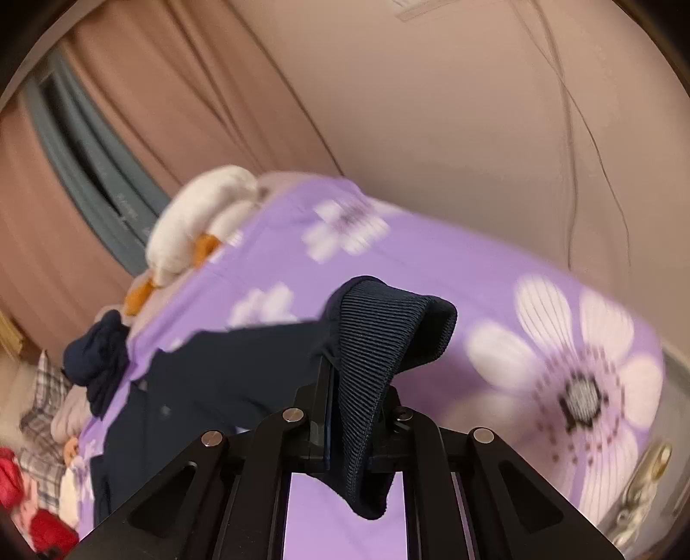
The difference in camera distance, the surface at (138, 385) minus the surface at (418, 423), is 44.8 centimeters.
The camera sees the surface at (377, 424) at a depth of 8.1 centimeters.
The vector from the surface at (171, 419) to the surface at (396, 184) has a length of 114.5 centimeters.
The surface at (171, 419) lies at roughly 37.7 centimeters from the camera.
